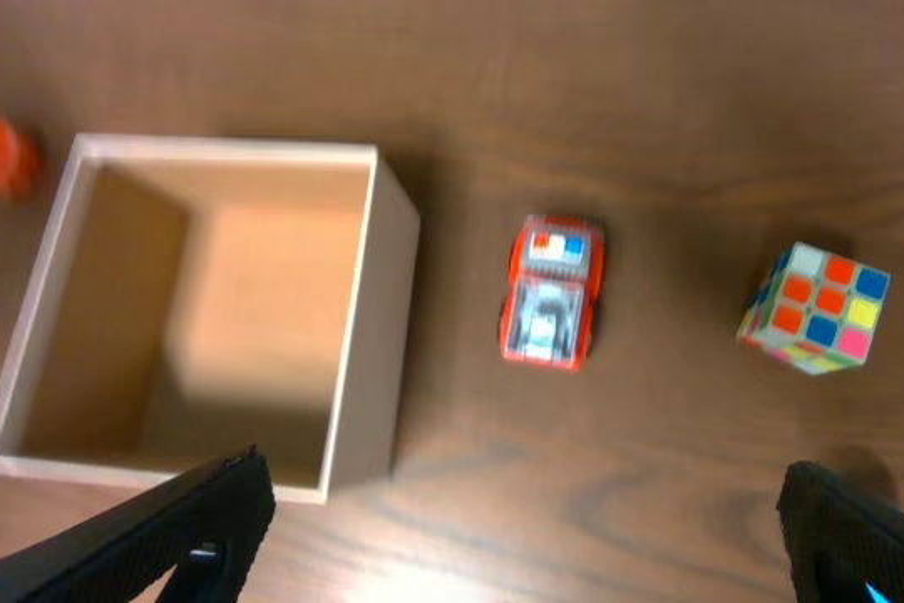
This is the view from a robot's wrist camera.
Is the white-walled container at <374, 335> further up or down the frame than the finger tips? up
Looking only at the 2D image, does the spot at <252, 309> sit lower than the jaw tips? no
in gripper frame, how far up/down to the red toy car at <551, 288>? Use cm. down by 5.2 cm
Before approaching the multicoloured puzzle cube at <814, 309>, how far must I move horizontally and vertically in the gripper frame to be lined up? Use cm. right by 16.6 cm and down by 6.2 cm
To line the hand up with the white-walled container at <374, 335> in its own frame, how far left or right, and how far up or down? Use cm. left by 8.8 cm and down by 8.1 cm
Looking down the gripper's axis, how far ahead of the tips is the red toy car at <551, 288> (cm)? 21.3 cm
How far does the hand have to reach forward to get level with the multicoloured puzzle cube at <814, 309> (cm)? 20.8 cm
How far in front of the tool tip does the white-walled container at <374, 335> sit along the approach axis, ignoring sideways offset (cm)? 20.9 cm
